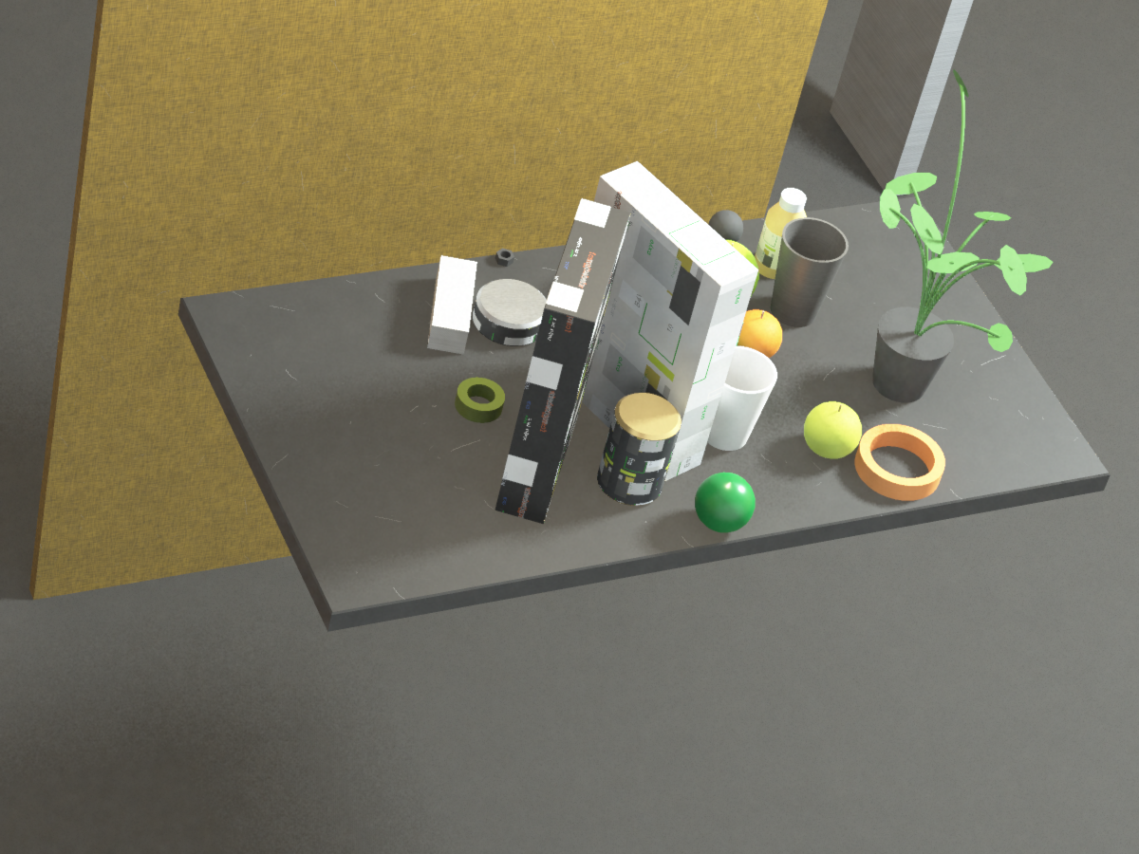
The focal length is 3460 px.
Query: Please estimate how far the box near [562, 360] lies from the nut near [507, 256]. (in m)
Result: Just about 0.49 m.
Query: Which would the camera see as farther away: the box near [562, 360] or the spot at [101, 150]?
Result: That's the spot at [101, 150].
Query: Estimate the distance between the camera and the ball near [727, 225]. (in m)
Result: The ball near [727, 225] sits about 4.15 m away.
